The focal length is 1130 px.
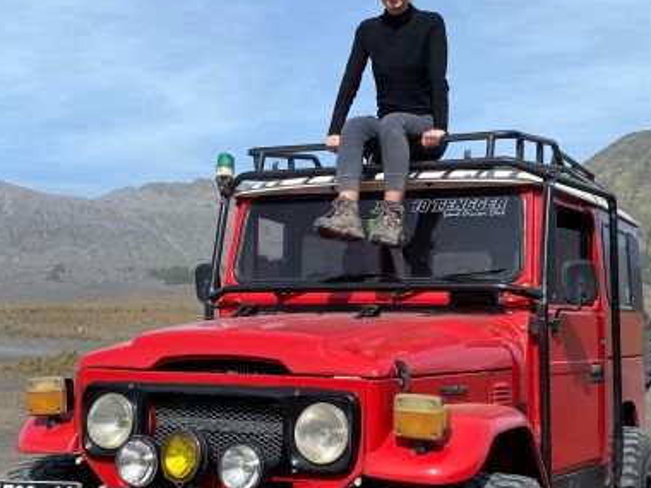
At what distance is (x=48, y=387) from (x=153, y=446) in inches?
30.4

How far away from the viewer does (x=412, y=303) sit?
579 cm

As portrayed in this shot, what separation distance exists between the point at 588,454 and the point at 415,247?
5.75ft

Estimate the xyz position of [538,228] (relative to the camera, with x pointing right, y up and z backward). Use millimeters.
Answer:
(1109, 79, -5827)

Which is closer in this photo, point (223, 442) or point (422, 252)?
point (223, 442)

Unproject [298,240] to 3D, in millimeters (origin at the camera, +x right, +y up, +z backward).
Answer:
(-147, 19, -6357)

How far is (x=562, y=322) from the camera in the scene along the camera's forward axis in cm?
605

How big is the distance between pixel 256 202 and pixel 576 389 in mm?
2113

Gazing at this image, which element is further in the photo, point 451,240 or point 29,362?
point 29,362

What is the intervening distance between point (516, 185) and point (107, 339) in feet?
148

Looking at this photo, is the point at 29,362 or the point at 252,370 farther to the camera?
the point at 29,362

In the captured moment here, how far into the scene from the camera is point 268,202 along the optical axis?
649cm

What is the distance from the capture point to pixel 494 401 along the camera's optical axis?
529 cm

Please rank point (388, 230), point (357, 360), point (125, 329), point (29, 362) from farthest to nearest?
point (125, 329)
point (29, 362)
point (388, 230)
point (357, 360)

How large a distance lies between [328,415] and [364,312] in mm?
1233

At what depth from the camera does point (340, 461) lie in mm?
4435

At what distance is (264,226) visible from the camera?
21.2ft

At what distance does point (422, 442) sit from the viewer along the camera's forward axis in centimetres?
438

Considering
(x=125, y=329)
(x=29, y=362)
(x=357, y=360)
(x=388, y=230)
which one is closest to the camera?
(x=357, y=360)

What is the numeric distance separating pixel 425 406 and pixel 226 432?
0.90m

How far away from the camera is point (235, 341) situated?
185 inches

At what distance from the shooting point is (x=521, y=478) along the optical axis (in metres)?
4.81

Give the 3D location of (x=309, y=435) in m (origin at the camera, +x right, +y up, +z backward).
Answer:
(-0.06, -0.76, -4.49)
